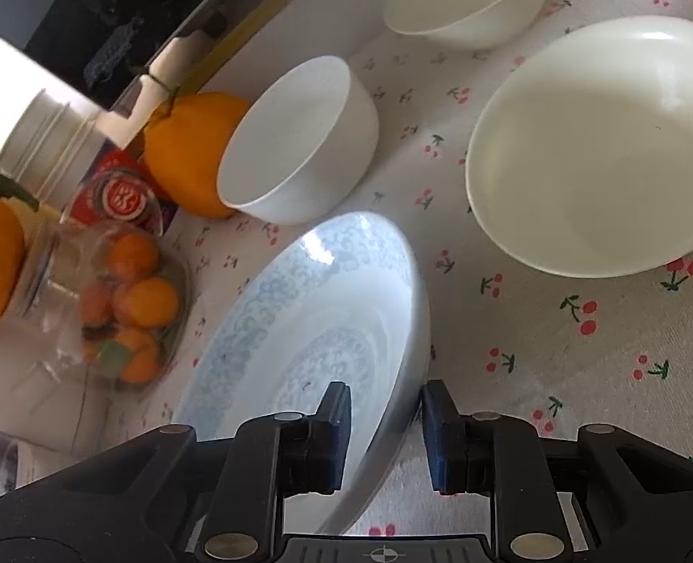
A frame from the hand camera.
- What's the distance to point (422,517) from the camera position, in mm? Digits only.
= 195
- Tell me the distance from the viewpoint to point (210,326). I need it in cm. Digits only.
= 35.1
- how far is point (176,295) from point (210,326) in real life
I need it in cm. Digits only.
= 4.7
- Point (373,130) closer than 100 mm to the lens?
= no
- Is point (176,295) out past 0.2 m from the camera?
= yes
